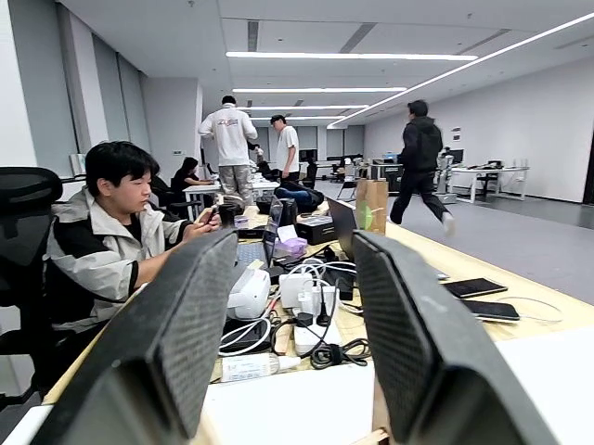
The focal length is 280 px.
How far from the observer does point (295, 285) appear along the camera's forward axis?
0.660 meters

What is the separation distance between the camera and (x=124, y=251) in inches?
38.61

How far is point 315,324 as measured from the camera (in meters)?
0.605

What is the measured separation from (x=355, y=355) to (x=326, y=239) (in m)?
0.824

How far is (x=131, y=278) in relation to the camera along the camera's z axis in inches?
34.99

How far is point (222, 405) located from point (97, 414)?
1.555ft

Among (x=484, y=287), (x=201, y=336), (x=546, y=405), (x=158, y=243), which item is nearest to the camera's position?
(x=201, y=336)

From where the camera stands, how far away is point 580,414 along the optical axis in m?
0.397

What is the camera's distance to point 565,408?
16.13 inches

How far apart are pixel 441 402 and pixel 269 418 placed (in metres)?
0.444

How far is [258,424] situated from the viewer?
0.409 metres

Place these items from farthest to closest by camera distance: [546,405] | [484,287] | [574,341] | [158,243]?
[158,243] → [484,287] → [574,341] → [546,405]

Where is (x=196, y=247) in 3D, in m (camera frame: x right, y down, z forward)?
(-0.027, 0.005, 0.078)

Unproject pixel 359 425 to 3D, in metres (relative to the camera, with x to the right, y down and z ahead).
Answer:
(0.092, 0.278, 0.401)

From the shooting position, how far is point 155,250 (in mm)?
1135

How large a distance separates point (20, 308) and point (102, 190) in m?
0.484

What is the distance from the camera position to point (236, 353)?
21.11 inches

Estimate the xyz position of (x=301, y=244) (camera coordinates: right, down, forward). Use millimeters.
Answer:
(24, 57, 1126)

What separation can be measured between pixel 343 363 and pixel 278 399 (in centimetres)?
13.8

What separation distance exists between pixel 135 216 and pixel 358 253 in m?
1.207

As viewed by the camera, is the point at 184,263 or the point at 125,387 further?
the point at 184,263

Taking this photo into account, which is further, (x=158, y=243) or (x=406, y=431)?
(x=158, y=243)

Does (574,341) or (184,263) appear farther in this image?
(574,341)
